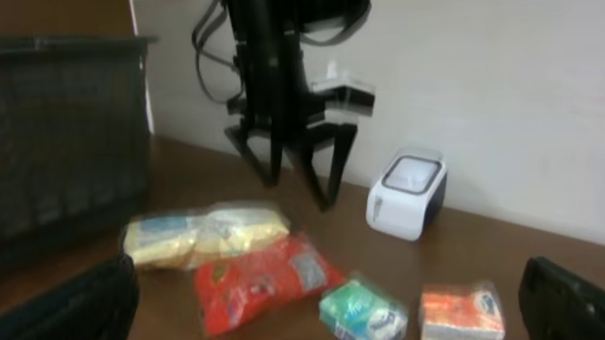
Q1. If the end effector should aim straight at the orange-red snack packet near <250, 283>, what in-plane move is needed (cm)?
A1. 8.2 cm to the left, 24.7 cm down.

Q2. How far must you still advance to be level with the orange-red snack packet near <250, 283> (cm)?
A2. About 23.7 cm.

